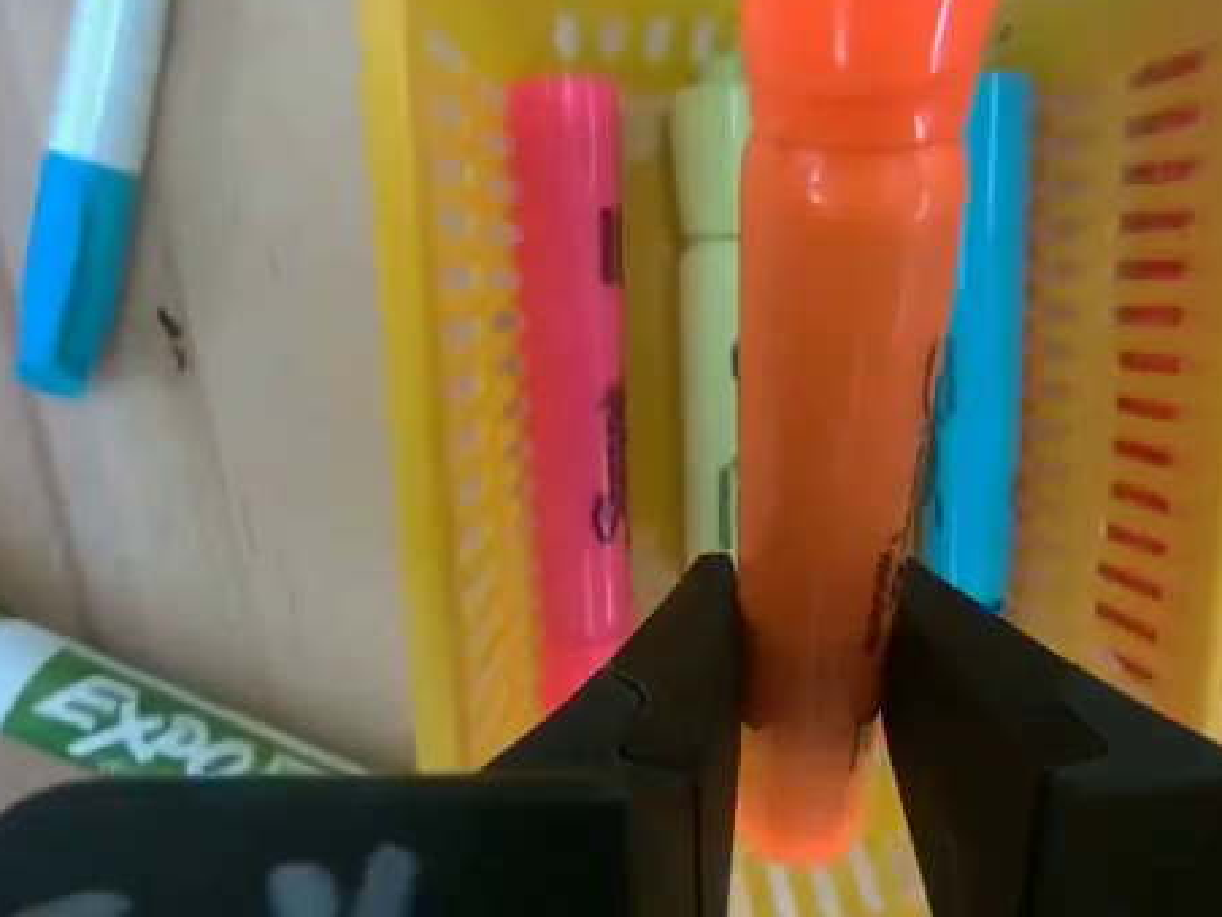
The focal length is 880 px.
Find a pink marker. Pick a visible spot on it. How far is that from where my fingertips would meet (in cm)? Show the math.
Where the fingertips would meet: at (806, 584), depth: about 10.9 cm
Pink marker: at (566, 160), depth: about 13.5 cm
Ahead = object depth - fingertip depth = 13.5 - 10.9 = 2.6 cm
Right of the fingertips: about -3.4 cm
Down from the fingertips: about -6.1 cm
Straight-line distance = sqrt(ahead^2 + right^2 + down^2) = sqrt(2.6^2 + (-3.4)^2 + (-6.1)^2) = 7.5 cm
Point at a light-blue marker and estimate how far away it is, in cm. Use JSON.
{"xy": [104, 109], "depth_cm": 13.3}
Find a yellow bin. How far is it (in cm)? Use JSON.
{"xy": [1147, 25], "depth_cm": 12.6}
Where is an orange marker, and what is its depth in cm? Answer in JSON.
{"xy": [866, 12], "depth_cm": 5.6}
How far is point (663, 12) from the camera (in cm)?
12.5
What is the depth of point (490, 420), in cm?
12.7
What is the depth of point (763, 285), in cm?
6.8
